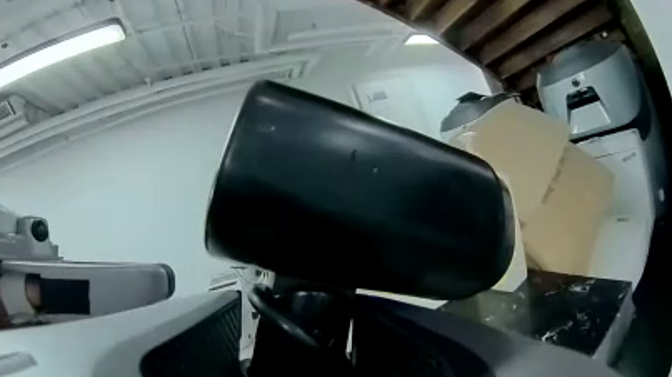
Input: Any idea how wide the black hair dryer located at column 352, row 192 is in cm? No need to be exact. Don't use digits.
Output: six centimetres
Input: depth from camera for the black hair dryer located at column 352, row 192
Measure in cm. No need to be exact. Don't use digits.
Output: seven centimetres
